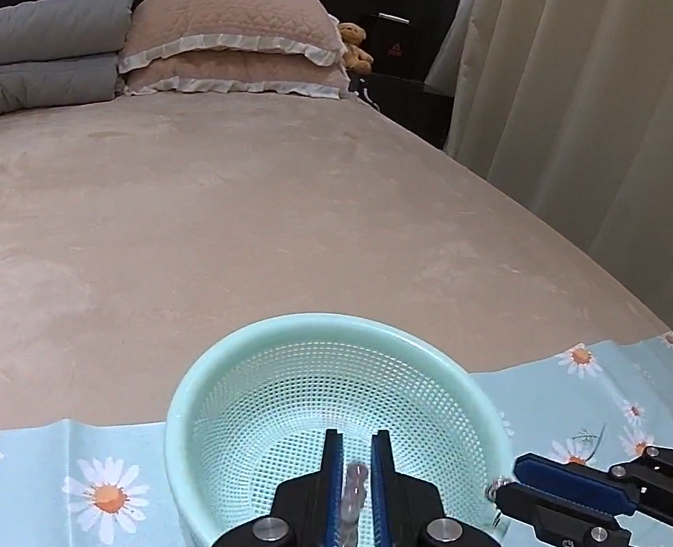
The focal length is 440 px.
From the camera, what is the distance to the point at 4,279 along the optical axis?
0.381 m

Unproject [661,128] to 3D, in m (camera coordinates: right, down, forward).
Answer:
(0.854, -0.425, 0.906)

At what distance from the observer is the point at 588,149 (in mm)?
1154

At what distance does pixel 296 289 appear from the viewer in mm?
458

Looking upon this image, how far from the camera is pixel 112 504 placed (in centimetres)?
23.0

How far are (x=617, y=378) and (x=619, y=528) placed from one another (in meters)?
0.367

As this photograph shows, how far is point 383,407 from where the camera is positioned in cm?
33.3

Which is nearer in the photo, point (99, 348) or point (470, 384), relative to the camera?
point (470, 384)

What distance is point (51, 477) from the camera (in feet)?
0.743

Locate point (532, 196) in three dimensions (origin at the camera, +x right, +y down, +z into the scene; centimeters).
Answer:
(67.1, -28.4, 141.1)

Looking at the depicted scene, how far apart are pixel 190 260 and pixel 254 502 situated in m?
0.284

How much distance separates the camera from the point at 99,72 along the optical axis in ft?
3.188

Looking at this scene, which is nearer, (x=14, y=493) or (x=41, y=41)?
(x=14, y=493)

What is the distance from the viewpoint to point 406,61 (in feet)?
5.744

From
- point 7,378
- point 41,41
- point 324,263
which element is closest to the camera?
point 7,378

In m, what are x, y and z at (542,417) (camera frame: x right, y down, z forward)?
(0.192, 0.130, 0.365)

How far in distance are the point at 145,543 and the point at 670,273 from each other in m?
1.248

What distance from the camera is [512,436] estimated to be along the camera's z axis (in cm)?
33.9

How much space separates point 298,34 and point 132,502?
1263mm

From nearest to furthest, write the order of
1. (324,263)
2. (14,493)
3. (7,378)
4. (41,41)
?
(14,493) → (7,378) → (324,263) → (41,41)

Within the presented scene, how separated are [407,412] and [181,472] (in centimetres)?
18.5

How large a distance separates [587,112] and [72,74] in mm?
1452

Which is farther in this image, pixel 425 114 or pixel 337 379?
pixel 425 114
